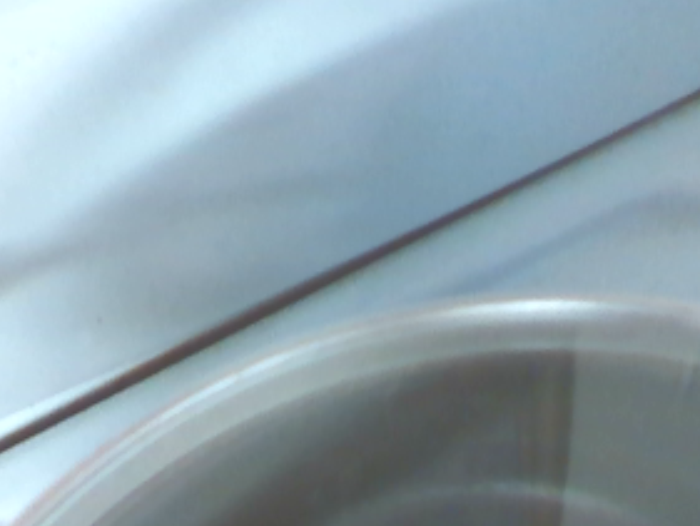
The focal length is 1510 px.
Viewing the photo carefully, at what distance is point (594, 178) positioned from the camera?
32.7 cm

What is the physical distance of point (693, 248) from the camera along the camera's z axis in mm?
327

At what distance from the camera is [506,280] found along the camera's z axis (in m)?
0.323

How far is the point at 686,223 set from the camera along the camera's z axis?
1.076 feet
